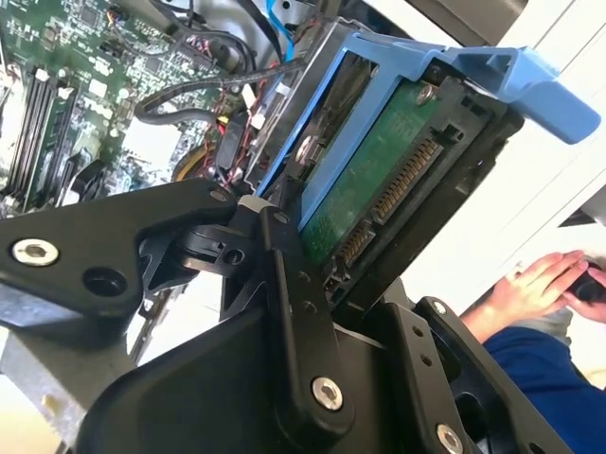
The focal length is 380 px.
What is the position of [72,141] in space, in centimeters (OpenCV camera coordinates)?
(-22.4, -8.2, 36.4)

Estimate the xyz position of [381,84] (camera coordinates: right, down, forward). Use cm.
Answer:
(2.4, -4.3, 11.5)

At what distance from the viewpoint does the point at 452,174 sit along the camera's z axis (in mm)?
90

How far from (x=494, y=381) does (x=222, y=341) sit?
0.072 m

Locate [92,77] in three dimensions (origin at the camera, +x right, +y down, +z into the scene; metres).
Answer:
(-0.189, -0.134, 0.335)

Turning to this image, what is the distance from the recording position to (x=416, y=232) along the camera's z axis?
9.8 centimetres

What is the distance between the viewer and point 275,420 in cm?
6.4

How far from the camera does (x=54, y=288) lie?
0.202 feet

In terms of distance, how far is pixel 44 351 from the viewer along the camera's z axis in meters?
0.062

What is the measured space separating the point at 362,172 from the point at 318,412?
0.068 m

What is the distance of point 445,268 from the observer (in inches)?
18.60

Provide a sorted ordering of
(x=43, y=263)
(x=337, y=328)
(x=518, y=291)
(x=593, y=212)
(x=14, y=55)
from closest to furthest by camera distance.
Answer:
(x=43, y=263) < (x=337, y=328) < (x=14, y=55) < (x=593, y=212) < (x=518, y=291)

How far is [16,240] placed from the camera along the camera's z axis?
65 millimetres

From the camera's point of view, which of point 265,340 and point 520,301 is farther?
point 520,301

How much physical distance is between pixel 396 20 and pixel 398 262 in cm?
13.9

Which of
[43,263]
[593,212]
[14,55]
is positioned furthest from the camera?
[593,212]

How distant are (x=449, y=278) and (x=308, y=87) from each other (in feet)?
1.166

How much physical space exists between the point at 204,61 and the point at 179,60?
0.89 inches

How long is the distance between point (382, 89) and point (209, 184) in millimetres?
59

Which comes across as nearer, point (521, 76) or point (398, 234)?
point (521, 76)

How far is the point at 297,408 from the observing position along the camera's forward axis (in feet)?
0.198

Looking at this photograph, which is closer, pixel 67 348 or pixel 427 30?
pixel 67 348

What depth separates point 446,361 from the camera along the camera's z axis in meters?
0.108
